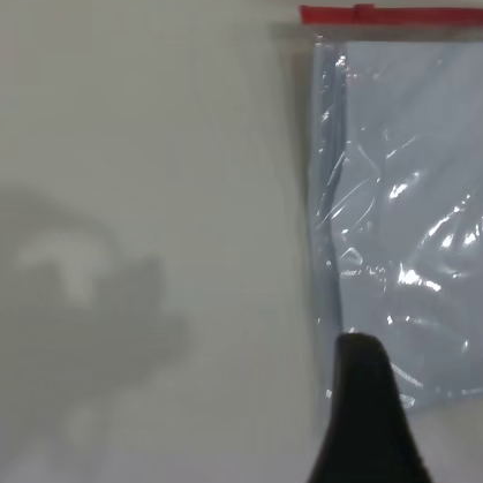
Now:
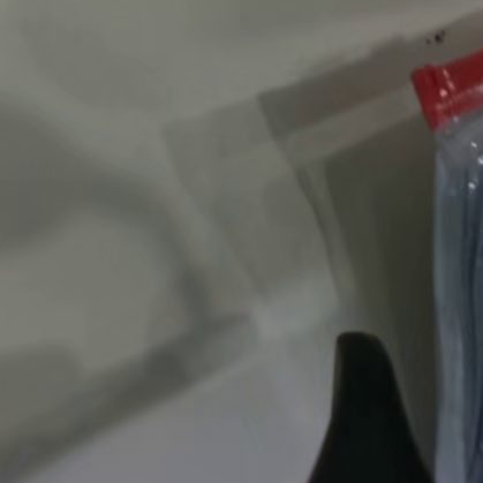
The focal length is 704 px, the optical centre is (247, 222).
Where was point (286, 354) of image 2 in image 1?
[262, 134]
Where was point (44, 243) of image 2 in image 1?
[183, 61]
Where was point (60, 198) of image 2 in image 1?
[192, 49]
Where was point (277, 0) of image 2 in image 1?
[290, 4]
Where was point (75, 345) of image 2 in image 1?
[184, 97]
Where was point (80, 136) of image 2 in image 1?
[203, 31]
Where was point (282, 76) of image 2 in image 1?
[286, 32]
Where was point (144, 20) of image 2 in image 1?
[235, 0]
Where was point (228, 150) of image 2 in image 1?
[256, 51]
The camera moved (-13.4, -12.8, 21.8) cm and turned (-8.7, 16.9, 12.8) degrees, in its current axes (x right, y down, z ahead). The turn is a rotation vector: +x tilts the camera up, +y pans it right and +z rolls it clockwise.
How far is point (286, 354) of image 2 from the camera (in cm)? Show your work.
Same point in image 1: (262, 134)
Lens distortion: small
Corrected for the turn = (262, 134) rotated by (8.7, -16.9, -12.8) degrees = (13, 39)
Disparity in y = 39 − 354 = -315 px
Pixels from centre = 39 − 222 = -183 px
Depth = (focal length × move down − pixels from centre × move ahead) ÷ disparity = (704 × (-12.8) − (-183) × 21.8) ÷ (-315) = (-9011.2 − (-3989.4)) ÷ (-315) = -5021.8 ÷ (-315) = 15.9 cm
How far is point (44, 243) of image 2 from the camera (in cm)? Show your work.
Same point in image 1: (183, 61)
Lens distortion: small
Corrected for the turn = (183, 61) rotated by (8.7, -16.9, -12.8) degrees = (-100, -29)
Disparity in y = -29 − 243 = -272 px
Pixels from centre = -29 − 222 = -251 px
Depth = (focal length × move down − pixels from centre × move ahead) ÷ disparity = (704 × (-12.8) − (-251) × 21.8) ÷ (-272) = (-9011.2 − (-5471.8)) ÷ (-272) = -3539.4 ÷ (-272) = 13.0 cm
